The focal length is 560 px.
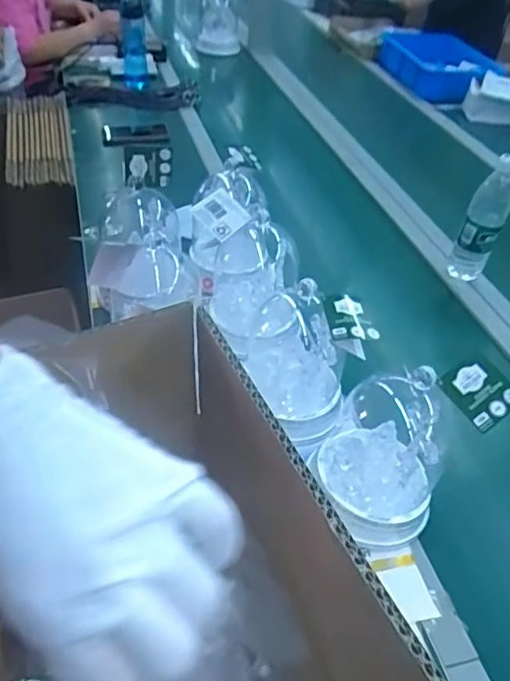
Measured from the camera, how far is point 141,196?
872mm

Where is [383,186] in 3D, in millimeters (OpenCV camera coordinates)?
(301, -359, 1340)

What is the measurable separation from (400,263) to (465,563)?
738mm

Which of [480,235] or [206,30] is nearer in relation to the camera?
[480,235]

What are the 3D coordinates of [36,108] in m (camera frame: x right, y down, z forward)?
(-0.592, -0.627, 1.529)

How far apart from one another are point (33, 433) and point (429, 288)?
106.1 cm

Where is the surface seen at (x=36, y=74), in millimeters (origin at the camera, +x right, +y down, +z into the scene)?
(-728, -883, 1885)

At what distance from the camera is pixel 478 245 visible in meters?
1.041

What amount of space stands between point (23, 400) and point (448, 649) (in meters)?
0.544

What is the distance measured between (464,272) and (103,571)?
3.403ft

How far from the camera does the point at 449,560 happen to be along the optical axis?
2.158 feet

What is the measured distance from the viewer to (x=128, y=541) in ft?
0.636

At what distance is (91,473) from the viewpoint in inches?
8.13

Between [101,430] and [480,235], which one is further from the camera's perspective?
[480,235]

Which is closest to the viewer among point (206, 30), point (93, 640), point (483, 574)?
point (93, 640)

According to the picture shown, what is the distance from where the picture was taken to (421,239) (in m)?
1.195

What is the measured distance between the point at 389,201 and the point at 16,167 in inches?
33.32

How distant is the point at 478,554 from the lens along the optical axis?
680 mm

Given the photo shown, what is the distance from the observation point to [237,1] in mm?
2312

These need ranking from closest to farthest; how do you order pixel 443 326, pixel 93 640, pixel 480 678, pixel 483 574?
pixel 93 640, pixel 480 678, pixel 483 574, pixel 443 326

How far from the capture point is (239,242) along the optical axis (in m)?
0.898

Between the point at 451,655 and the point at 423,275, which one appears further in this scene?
the point at 423,275

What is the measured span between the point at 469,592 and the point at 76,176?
3.671 ft
